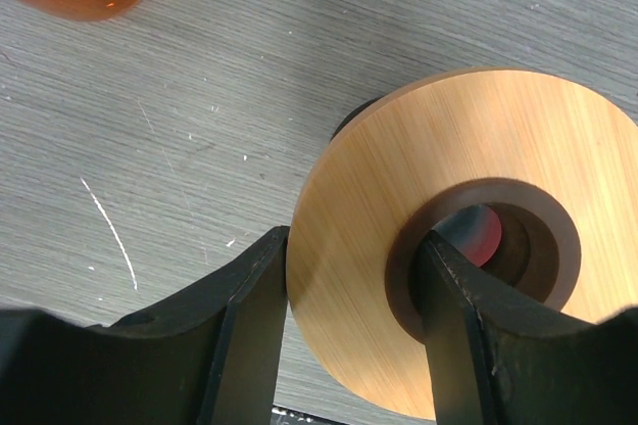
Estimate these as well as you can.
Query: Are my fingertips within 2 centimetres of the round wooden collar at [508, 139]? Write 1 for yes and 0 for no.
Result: 0
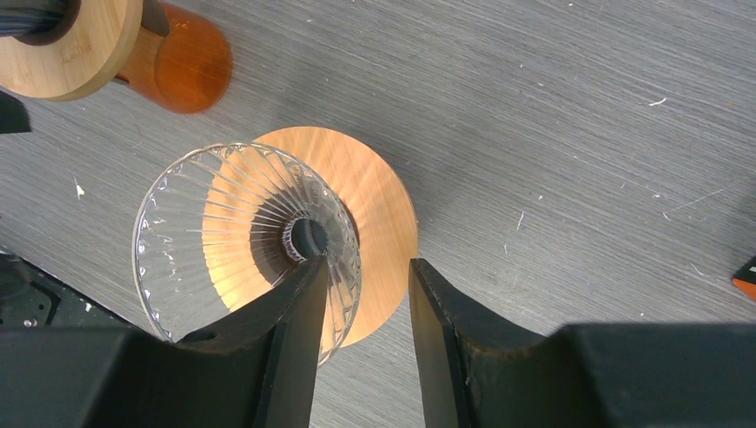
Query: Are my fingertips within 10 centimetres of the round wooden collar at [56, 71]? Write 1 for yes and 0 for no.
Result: 0
